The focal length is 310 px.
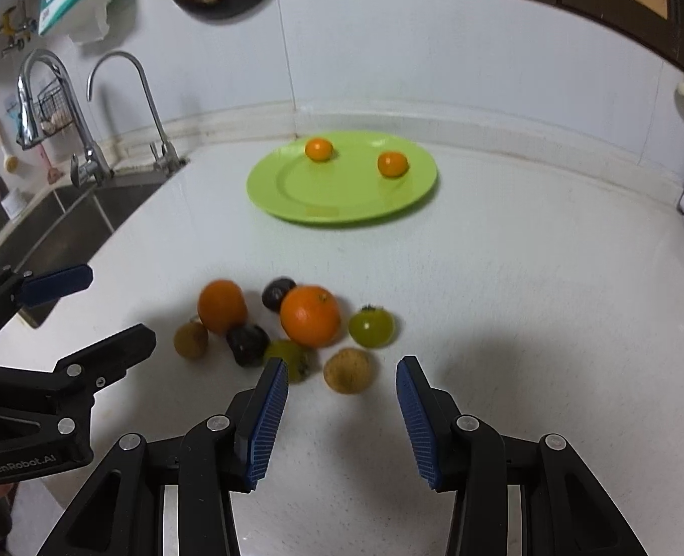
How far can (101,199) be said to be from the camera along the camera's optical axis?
542 millimetres

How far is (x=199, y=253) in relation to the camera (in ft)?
0.936

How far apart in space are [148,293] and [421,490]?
276 millimetres

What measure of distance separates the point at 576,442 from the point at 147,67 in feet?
2.580

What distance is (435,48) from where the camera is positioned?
31.6 cm

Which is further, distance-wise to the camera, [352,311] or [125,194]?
[125,194]

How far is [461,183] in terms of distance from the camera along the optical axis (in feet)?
1.084

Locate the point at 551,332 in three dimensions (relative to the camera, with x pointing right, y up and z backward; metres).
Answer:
(0.156, -0.040, -0.189)

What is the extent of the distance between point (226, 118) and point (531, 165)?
0.504m

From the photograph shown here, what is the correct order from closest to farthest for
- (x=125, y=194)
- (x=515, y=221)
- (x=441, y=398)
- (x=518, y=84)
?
(x=441, y=398)
(x=515, y=221)
(x=518, y=84)
(x=125, y=194)

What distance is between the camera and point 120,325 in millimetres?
230

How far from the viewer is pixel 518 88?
1.036 ft

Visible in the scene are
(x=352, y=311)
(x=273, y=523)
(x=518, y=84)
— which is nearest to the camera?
(x=273, y=523)

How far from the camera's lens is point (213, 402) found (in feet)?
0.590

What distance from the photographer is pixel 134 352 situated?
11.4 centimetres

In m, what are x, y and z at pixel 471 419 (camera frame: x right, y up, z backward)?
(0.036, -0.040, -0.075)

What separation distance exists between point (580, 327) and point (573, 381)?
5.0 centimetres

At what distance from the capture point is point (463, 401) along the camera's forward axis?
16.7cm

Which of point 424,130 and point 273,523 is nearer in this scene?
point 273,523

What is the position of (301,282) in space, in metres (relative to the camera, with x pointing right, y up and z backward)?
(-0.032, -0.004, -0.246)

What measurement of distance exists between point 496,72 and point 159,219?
0.489 m

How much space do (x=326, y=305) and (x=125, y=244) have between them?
29.9cm

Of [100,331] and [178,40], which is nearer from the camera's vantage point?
[100,331]
